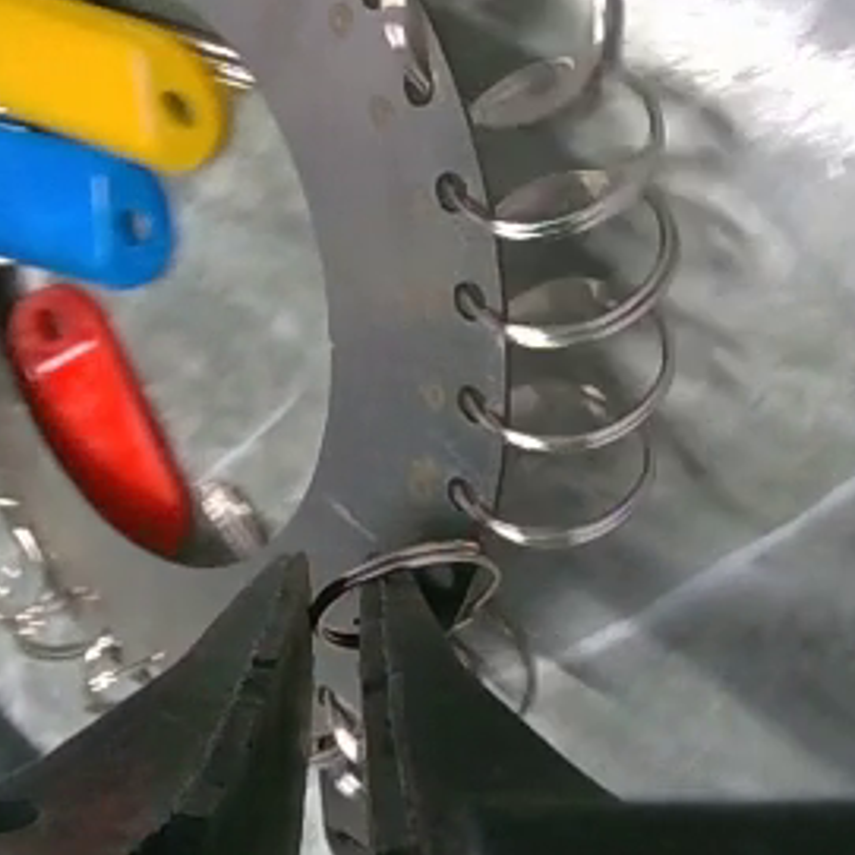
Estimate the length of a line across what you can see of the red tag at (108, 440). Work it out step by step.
Real span ~ 4.9 cm
Opposite edges: (35, 294), (164, 553)
Span in the image = sqrt((164 - 35)**2 + (553 - 294)**2) = 289 px
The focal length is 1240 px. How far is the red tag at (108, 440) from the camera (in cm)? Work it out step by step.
Distance = focal length * real span / span in the image = 1240 * 4.9 / 289 = 21.0 cm
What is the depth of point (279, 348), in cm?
17.8
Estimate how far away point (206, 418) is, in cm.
19.4
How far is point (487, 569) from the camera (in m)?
0.16
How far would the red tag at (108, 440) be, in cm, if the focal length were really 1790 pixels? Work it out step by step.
Distance = focal length * real span / span in the image = 1790 * 4.9 / 289 = 30.3 cm
